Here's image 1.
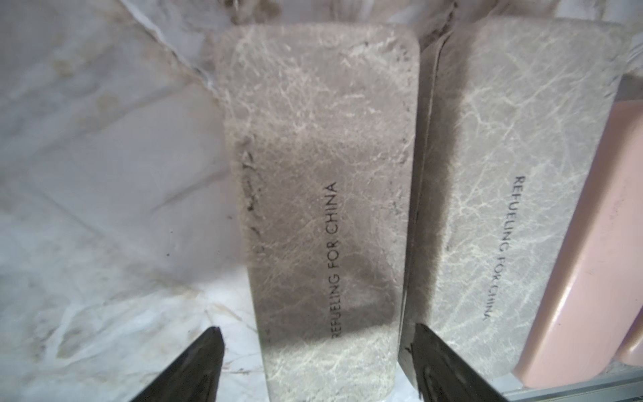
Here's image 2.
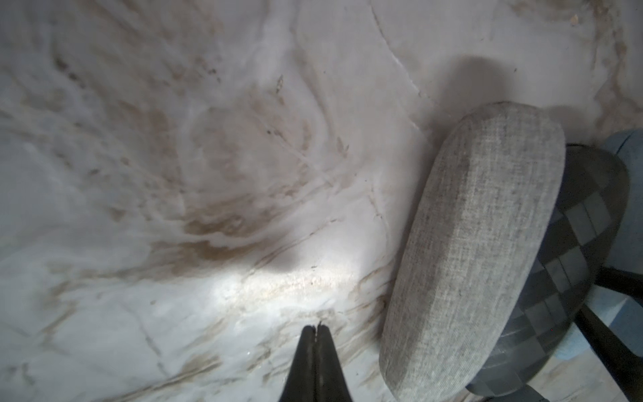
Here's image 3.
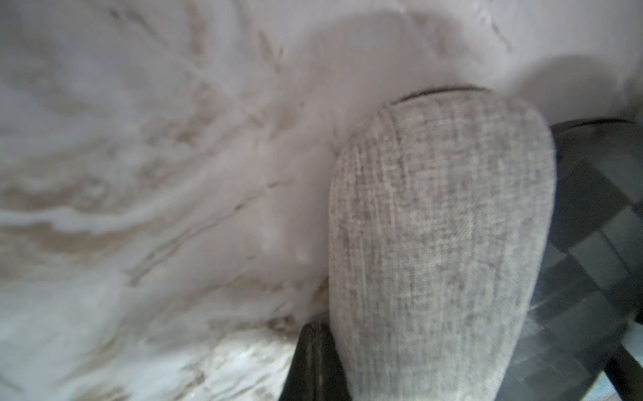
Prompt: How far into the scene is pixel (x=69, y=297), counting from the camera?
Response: 6.4 cm.

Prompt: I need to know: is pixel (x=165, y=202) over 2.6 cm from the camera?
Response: Yes.

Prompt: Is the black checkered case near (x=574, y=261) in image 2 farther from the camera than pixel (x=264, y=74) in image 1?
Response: Yes.

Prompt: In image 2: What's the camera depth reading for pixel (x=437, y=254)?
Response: 9.9 cm.

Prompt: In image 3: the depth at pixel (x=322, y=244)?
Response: 7.9 cm.

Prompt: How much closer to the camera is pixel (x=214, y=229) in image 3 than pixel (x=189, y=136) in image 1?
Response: 2.8 cm.

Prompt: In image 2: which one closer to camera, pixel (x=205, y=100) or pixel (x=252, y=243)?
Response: Pixel (x=205, y=100).

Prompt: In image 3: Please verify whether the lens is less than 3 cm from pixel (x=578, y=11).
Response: No.

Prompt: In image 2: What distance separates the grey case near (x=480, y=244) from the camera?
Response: 9.5 cm.

